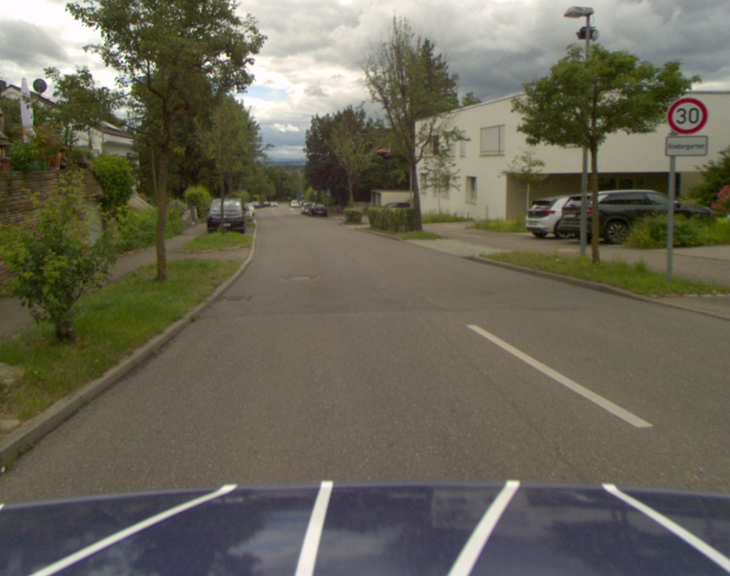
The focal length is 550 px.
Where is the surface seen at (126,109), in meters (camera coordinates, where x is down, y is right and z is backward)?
(-3.12, -4.23, -9.06)

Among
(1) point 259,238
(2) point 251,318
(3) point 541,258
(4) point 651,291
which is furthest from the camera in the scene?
(1) point 259,238

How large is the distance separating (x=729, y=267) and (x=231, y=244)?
46.6 feet

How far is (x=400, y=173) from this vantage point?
59.7m

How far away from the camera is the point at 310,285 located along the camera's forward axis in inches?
436

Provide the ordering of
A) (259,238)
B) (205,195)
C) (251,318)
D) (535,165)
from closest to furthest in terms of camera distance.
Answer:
(251,318) → (259,238) → (535,165) → (205,195)

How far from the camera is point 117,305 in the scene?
765 cm

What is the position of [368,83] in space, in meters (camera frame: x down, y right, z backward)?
(-8.43, 0.10, -21.79)

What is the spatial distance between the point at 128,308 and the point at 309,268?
6477mm

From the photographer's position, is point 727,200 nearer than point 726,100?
Yes

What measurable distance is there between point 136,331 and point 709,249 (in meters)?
15.3

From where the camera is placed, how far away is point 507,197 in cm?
3451

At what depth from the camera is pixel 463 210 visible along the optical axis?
4211cm

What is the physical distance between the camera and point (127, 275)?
12.7 metres

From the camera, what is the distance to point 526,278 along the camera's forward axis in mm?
11828

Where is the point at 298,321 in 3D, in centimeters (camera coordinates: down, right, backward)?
(44, -96, -782)

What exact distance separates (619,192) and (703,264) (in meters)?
25.0

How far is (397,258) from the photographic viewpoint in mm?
15546

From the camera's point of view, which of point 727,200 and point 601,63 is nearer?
point 601,63

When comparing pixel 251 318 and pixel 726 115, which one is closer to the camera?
pixel 251 318

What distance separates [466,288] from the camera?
10.6 metres

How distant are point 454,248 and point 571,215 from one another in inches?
150

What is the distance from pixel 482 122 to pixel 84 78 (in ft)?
106
